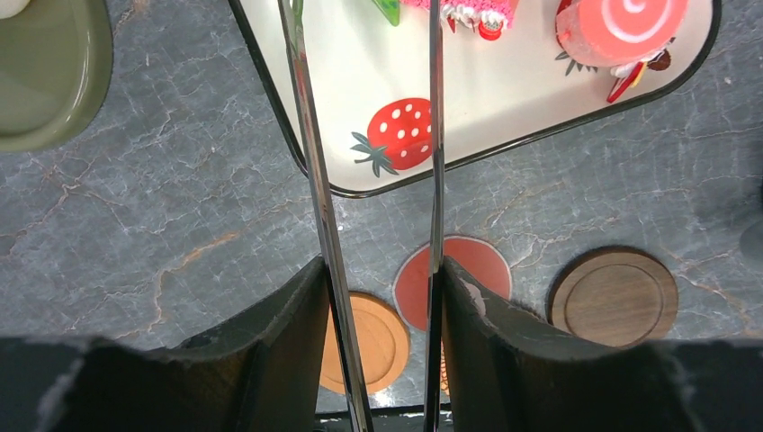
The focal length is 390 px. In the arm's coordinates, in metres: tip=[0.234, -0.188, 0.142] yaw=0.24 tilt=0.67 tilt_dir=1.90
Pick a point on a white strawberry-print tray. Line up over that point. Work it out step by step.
White strawberry-print tray: at (540, 99)
Where the gripper would land: (397, 202)
Offset right in the picture ≈ 0.092 m
Offset up in the picture ≈ 0.070 m
Picture right, in the arm's axes = (cos(yaw), sin(yaw)) = (cos(0.24), sin(0.24)) = (0.971, 0.238)
Picture up, in the arm's axes = (-sin(yaw), cos(yaw)) = (-0.238, 0.971)
Move = offset right · picture right + offset up · picture up = 0.092 · (0.971, 0.238) + 0.070 · (-0.238, 0.971) = (0.073, 0.090) m
New position = tip + move = (0.234, -0.188) + (0.073, 0.090) = (0.307, -0.098) m
Distance to move = √(0.073² + 0.090²) = 0.116 m
Lined up before the move (within 0.02 m)? 0.116 ≥ 0.02, so no
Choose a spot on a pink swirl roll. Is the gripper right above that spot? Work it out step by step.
Pink swirl roll: at (621, 23)
Where the gripper would land: (397, 202)
Offset right in the picture ≈ 0.121 m
Offset up in the picture ≈ 0.105 m
Picture right, in the arm's axes = (cos(yaw), sin(yaw)) = (cos(0.24), sin(0.24)) = (0.971, 0.238)
Picture up, in the arm's axes = (-sin(yaw), cos(yaw)) = (-0.238, 0.971)
Move = offset right · picture right + offset up · picture up = 0.121 · (0.971, 0.238) + 0.105 · (-0.238, 0.971) = (0.093, 0.131) m
New position = tip + move = (0.234, -0.188) + (0.093, 0.131) = (0.327, -0.057) m
Distance to move = √(0.093² + 0.131²) = 0.161 m
Lined up (within 0.02 m)? 0.161 ≥ 0.02, so no
